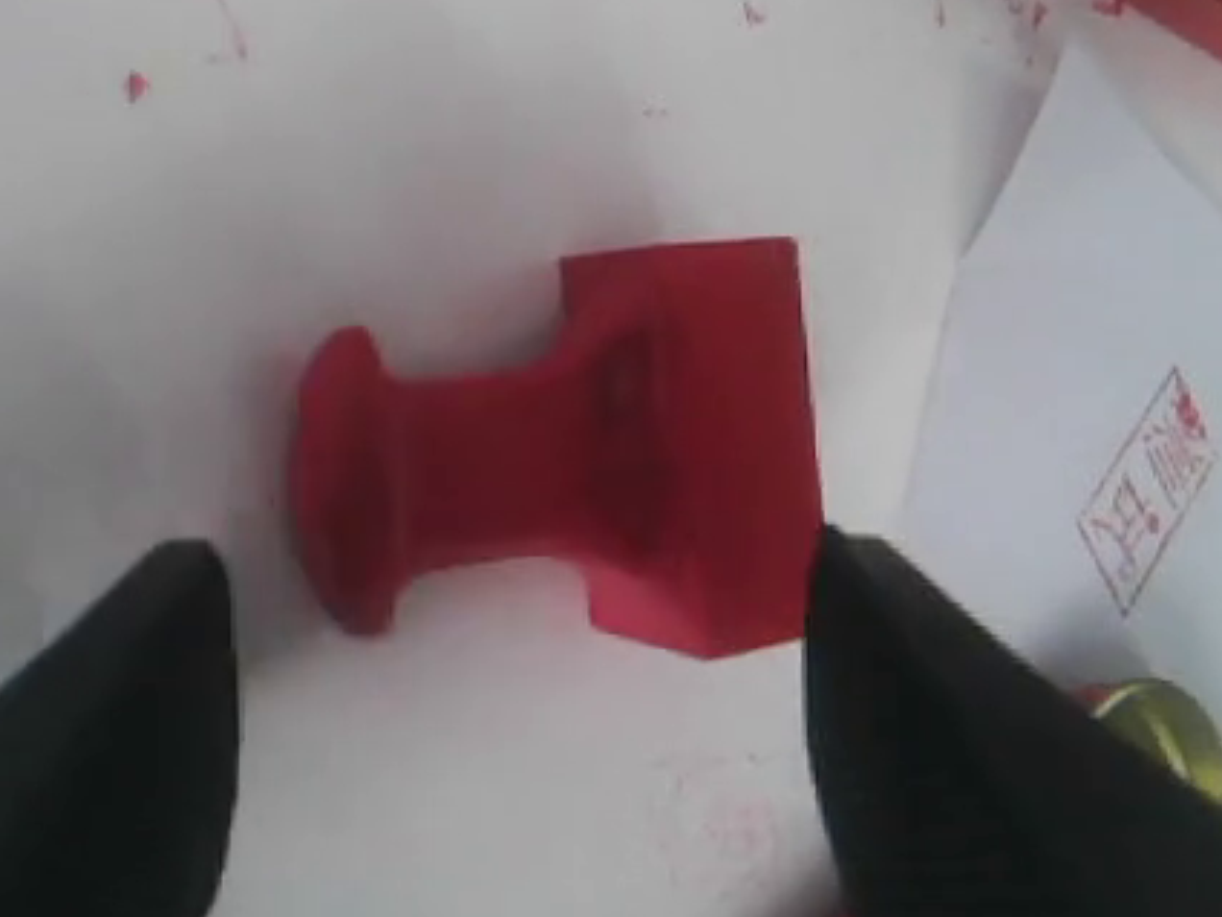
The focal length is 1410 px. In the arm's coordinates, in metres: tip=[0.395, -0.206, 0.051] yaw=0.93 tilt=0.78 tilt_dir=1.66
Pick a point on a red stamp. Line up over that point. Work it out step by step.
Red stamp: pixel (577, 457)
Spot straight below the gripper: (352, 610)
Error right in the picture ~ 0.024 m
Error up in the picture ~ 0.014 m
Picture right, in the arm's axes = (cos(yaw), sin(yaw)) = (cos(0.93), sin(0.93)) = (0.598, 0.802)
Picture up, in the arm's axes = (-sin(yaw), cos(yaw)) = (-0.802, 0.598)
Move = error right * picture right + error up * picture up = 0.024 * (0.598, 0.802) + 0.014 * (-0.802, 0.598) = (0.003, 0.028) m
New position = tip + move = (0.395, -0.206) + (0.003, 0.028) = (0.398, -0.178) m
Distance to move = sqrt(0.003**2 + 0.028**2) = 0.028 m
Lined up already (within 0.02 m)? 0.028 >= 0.02, so no
